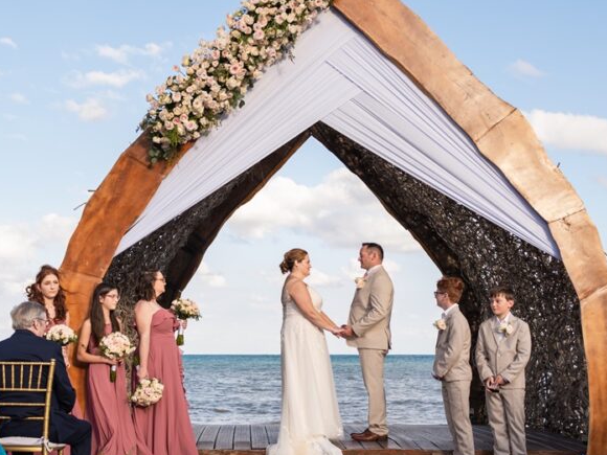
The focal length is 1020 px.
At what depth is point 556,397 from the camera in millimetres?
8869

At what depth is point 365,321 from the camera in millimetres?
7998

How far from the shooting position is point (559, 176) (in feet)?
25.0

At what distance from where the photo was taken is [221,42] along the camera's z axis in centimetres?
744

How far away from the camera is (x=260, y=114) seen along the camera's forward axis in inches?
301

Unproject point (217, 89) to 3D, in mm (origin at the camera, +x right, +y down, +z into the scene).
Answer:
(-632, -1014, 7412)

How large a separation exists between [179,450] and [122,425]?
0.49 metres

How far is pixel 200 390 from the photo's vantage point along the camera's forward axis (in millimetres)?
30342

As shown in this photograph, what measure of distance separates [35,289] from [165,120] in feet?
5.13

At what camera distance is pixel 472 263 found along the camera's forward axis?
9.77 meters

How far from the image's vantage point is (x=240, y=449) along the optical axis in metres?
7.79

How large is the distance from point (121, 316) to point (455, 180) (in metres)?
3.27

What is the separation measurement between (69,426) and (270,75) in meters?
2.98

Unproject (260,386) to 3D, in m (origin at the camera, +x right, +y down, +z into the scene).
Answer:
(-1.36, 4.93, 31.80)

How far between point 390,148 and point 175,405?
2510mm

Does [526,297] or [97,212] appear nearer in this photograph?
[97,212]

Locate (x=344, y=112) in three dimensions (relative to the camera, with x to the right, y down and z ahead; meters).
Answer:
(0.31, -0.87, 7.72)

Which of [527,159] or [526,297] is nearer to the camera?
[527,159]

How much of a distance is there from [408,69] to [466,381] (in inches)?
91.1

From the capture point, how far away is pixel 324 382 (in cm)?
770
